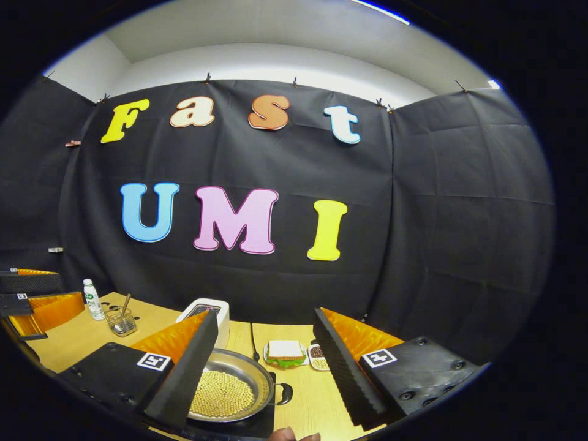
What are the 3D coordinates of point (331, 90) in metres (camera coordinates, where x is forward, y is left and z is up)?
(0.980, -0.275, 0.918)

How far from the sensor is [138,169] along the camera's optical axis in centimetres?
70.4

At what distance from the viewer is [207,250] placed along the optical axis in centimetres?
79.2

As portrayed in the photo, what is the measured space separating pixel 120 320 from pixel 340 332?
2.377 feet

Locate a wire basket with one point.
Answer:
(120, 321)

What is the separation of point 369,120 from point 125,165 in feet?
4.52

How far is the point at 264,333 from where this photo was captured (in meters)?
0.62

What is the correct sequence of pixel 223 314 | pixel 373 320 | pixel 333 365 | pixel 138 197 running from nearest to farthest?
pixel 333 365 → pixel 223 314 → pixel 138 197 → pixel 373 320

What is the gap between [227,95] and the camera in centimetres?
83.0

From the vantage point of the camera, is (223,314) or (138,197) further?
(138,197)

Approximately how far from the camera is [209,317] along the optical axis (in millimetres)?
116

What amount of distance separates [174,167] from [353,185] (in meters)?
0.86

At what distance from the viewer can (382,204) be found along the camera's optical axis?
974mm

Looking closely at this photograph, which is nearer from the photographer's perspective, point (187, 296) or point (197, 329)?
point (197, 329)

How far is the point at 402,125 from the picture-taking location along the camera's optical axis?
989 millimetres

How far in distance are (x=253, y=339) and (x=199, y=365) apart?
25.20 inches

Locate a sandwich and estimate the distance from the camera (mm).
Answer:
[285, 353], 451 mm

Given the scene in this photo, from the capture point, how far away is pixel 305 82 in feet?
3.18

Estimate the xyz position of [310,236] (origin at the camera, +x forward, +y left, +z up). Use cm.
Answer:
(88.3, -7.4, -8.2)
